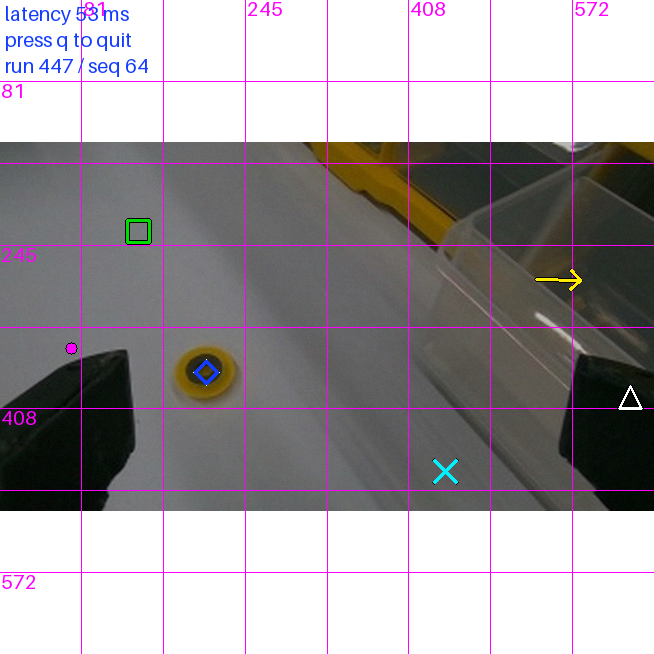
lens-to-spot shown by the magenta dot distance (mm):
221
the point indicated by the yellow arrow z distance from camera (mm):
202
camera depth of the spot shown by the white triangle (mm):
75
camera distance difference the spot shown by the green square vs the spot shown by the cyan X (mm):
73
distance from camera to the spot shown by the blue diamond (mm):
218
